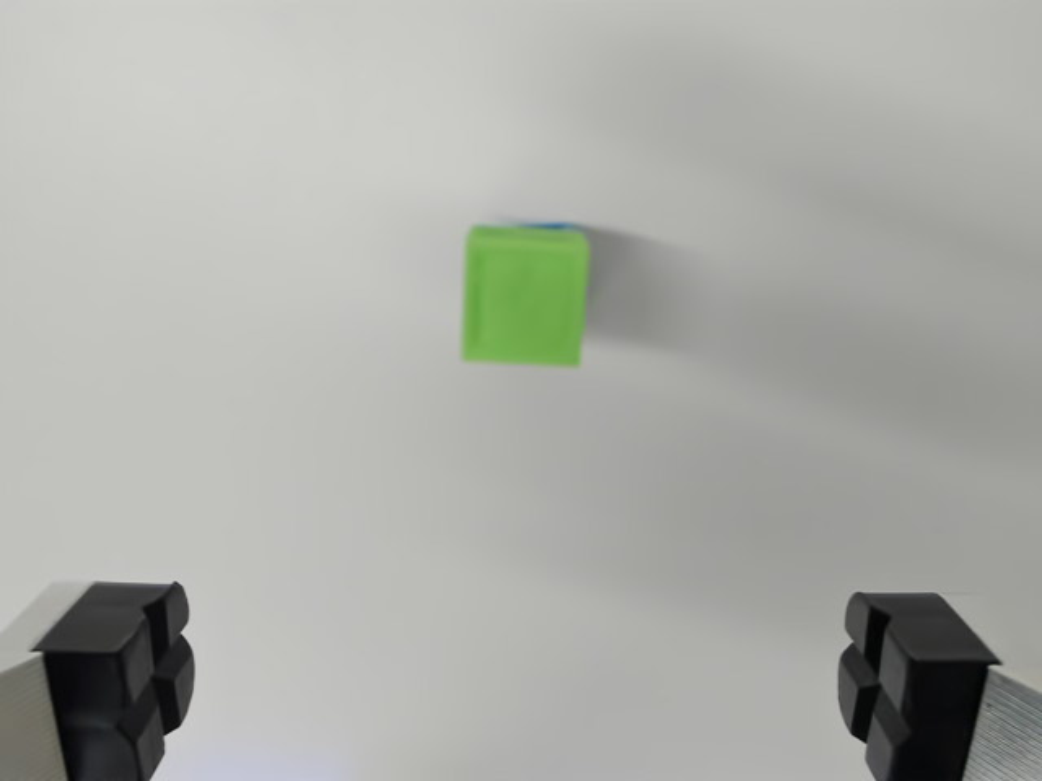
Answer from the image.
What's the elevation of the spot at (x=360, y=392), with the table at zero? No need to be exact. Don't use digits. zero centimetres
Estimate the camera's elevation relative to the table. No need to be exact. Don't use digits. forty-six centimetres
